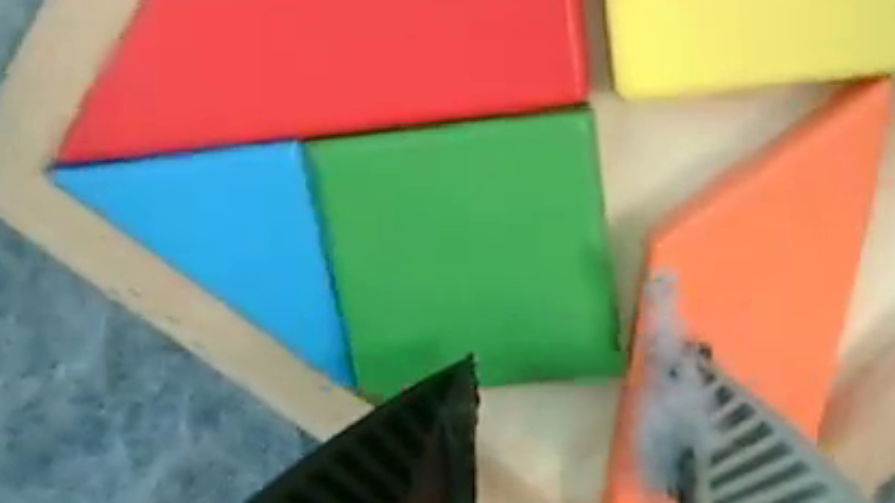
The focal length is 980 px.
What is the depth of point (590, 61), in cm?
11.7
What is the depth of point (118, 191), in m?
0.124
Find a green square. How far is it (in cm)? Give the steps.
Pixel: (464, 230)
Endpoints: (334, 274), (607, 241)
Apparent size = √((607 - 334)² + (274 - 241)²) = 275 px
Real size ≈ 3.5 cm
Distance from the camera = focal length · real size / apparent size = 980 · 3.5 / 275 = 12.5 cm
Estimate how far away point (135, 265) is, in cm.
12.8
